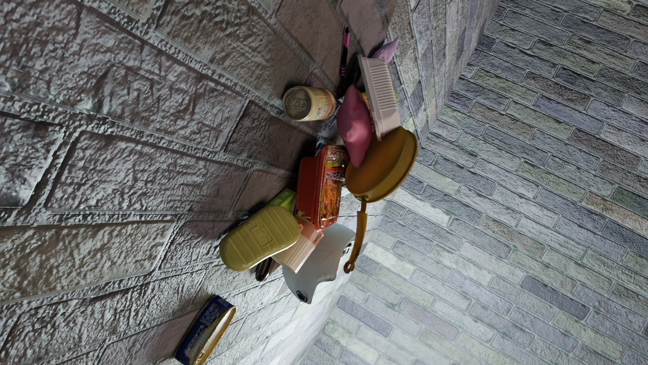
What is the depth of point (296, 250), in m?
0.984
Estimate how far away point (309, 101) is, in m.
0.782
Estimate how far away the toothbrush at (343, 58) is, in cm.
93.4
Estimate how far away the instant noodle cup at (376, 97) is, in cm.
101.5
